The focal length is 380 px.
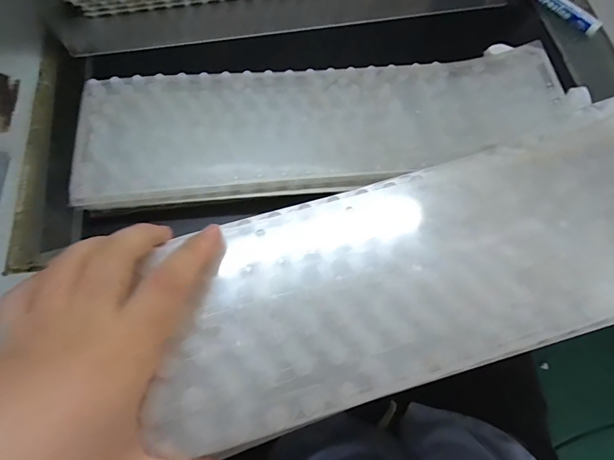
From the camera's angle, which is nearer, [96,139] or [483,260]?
[483,260]

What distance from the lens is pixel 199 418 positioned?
0.188 m

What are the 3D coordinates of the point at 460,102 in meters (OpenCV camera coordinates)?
(0.137, -0.114, 0.340)

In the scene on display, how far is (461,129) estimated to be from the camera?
0.327m

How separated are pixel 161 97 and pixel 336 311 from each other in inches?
9.61

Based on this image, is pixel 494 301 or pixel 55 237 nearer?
pixel 494 301

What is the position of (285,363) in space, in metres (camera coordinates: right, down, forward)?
(-0.011, 0.070, 0.201)

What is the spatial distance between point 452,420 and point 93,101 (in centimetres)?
49.1

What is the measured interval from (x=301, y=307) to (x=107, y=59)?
34.5 cm

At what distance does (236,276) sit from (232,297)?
0.011 metres

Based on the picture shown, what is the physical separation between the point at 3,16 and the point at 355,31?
1.233 ft

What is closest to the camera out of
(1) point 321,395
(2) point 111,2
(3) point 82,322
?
(3) point 82,322

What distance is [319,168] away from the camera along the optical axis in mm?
305

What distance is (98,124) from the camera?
314 mm

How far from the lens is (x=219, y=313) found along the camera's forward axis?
20.7 centimetres

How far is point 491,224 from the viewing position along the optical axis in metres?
0.234

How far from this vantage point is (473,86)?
0.347 m

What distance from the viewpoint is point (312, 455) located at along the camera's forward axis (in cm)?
40.2

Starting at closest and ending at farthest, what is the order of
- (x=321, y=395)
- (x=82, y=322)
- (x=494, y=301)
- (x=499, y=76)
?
(x=82, y=322) → (x=321, y=395) → (x=494, y=301) → (x=499, y=76)

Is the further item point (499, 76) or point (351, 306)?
point (499, 76)

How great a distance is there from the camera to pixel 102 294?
181mm

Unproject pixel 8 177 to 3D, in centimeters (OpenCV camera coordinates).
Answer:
(-26.1, -4.6, 33.3)

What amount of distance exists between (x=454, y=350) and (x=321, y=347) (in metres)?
0.072
